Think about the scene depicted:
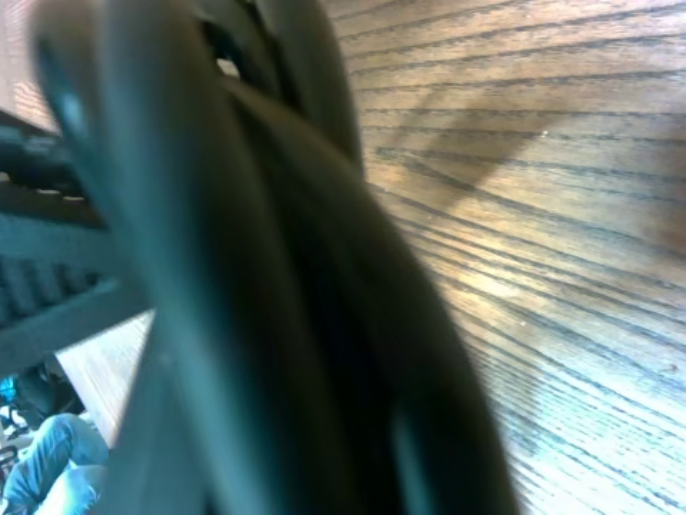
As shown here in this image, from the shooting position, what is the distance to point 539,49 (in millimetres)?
123

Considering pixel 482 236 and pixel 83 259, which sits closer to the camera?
pixel 83 259

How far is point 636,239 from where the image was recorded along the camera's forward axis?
11.3 cm

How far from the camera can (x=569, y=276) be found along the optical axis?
127 mm

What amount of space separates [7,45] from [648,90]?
82.4cm

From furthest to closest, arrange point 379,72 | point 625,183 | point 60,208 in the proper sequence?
point 379,72 → point 625,183 → point 60,208

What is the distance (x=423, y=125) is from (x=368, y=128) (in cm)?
2.6

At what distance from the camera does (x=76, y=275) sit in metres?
0.09

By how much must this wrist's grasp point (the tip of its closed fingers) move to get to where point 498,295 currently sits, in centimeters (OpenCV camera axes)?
(4.6, -2.2, 5.0)

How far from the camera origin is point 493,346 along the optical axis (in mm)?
149

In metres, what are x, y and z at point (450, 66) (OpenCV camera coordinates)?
(0.034, -0.060, 0.144)

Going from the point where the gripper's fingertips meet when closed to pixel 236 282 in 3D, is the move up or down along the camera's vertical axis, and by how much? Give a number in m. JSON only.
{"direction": "up", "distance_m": 0.031}

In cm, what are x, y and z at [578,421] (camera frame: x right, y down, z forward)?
(6.8, 4.7, 13.2)

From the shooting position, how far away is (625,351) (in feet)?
0.39

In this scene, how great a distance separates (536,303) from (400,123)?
0.250 ft

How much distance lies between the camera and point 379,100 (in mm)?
168

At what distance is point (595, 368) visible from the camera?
4.94 inches

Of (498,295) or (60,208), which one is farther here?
(498,295)

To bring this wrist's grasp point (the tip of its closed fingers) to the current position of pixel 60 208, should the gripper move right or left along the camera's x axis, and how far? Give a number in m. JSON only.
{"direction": "left", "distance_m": 0.052}

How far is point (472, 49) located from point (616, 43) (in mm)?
41

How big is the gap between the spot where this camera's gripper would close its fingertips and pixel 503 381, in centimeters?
7.3

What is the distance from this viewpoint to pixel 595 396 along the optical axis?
0.415 ft

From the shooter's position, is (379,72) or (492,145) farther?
(379,72)

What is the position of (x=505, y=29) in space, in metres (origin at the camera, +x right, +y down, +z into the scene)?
(0.046, -0.065, 0.129)

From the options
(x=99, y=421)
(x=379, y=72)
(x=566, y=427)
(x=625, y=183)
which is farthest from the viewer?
(x=99, y=421)

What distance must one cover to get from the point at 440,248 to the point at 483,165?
3.2 cm
